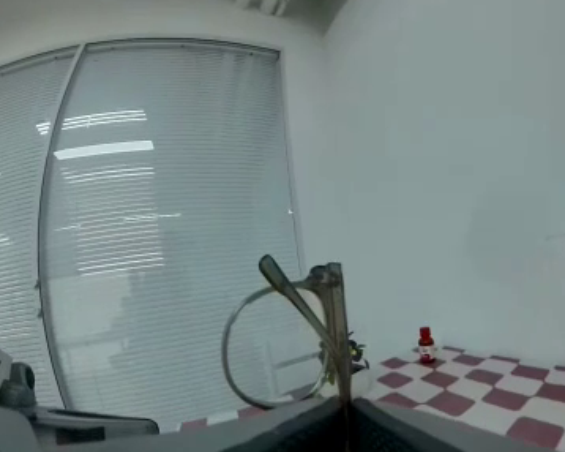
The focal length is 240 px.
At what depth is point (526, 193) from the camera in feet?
1.235

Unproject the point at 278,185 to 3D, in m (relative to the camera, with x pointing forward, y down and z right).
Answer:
(1.117, -0.182, -0.020)

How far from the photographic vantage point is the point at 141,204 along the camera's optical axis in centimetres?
95.3

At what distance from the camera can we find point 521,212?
0.385 metres

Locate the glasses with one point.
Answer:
(292, 339)

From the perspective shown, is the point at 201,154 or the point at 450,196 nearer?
the point at 450,196

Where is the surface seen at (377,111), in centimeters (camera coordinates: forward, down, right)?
(91.0, -48.2, 35.9)

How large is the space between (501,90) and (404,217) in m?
0.490

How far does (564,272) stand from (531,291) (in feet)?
0.304

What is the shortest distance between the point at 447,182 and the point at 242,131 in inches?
35.28

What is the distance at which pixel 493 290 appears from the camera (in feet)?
1.439

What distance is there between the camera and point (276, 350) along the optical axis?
864 mm

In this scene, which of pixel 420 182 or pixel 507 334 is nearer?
pixel 507 334

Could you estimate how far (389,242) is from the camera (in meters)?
0.847

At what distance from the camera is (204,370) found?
84.6 centimetres

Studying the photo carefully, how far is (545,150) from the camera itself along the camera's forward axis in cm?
33.2

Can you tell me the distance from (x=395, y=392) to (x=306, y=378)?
0.564m

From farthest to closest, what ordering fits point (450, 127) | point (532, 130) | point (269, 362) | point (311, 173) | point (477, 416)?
point (311, 173) > point (269, 362) > point (450, 127) > point (532, 130) > point (477, 416)
